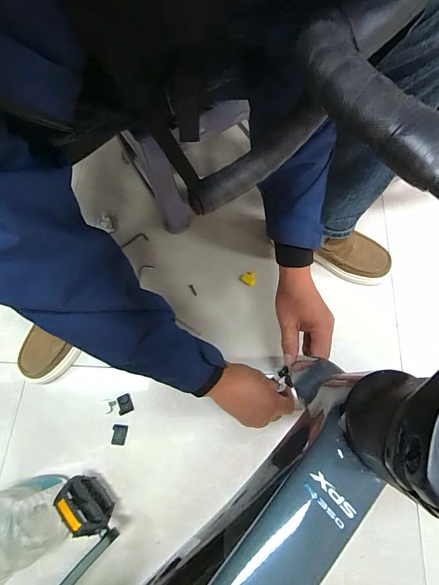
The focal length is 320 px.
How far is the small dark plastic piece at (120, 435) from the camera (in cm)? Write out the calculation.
Opposite edges: (121, 424), (118, 446)
Physical span ≈ 4.3 cm
Span in the image = √((121 − 118)² + (446 − 424)²) = 22 px
Distance from the camera = focal length × physical span / span in the image = 320 × 4.3 / 22 = 62.5 cm
